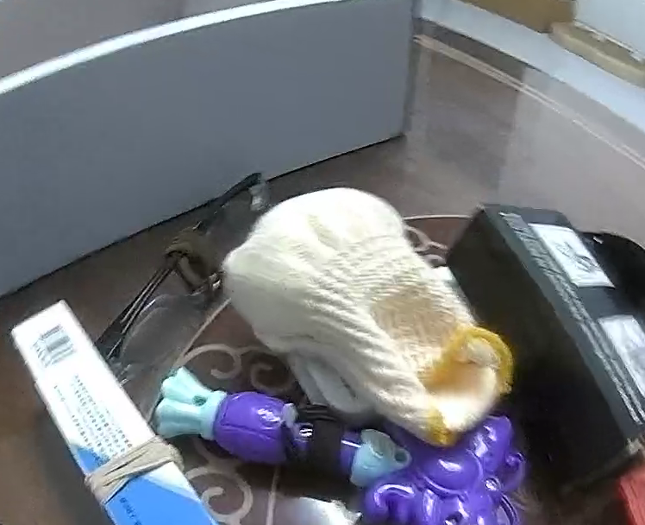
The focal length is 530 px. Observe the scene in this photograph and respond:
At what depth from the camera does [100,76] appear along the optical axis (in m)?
0.18

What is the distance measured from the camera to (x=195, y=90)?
0.22 metres

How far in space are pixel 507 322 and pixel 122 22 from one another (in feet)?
1.32

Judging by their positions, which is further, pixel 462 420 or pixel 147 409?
pixel 147 409

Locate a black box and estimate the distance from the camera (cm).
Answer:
(569, 320), 16.6 cm

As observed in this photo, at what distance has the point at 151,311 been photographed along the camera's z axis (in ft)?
0.70

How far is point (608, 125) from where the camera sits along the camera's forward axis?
0.40 metres

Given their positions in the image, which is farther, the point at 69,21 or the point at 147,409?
the point at 69,21

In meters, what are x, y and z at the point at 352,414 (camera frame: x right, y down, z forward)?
(0.010, 0.046, 0.160)

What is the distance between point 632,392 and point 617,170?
0.828 feet

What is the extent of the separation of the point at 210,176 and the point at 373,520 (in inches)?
6.84

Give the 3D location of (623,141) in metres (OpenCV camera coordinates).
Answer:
(0.250, -0.112, 0.387)

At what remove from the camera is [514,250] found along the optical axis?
0.18 meters

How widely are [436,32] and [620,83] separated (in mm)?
2074

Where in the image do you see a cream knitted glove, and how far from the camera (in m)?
(364, 313), 0.155 m

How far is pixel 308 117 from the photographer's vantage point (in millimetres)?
269

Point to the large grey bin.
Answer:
[68,131]

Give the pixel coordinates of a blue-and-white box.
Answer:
(159, 495)

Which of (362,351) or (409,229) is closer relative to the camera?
(362,351)

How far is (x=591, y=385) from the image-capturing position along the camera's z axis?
15.3 centimetres

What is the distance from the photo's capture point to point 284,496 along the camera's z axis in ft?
0.53
